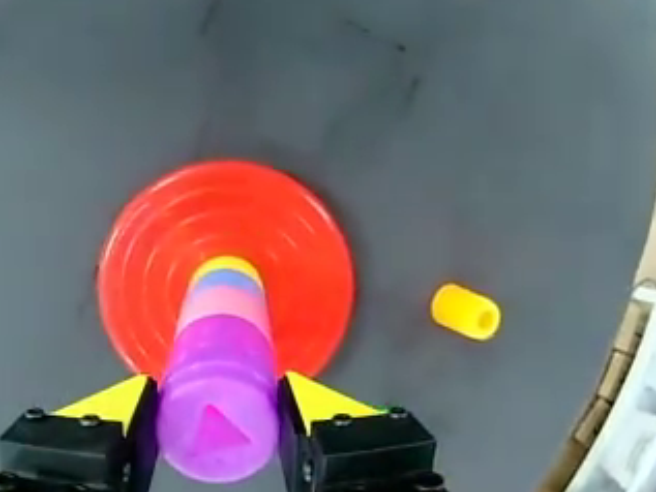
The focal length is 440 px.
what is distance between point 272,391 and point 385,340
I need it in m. 0.220
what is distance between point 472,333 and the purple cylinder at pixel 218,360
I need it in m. 0.225
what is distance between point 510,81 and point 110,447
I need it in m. 0.367
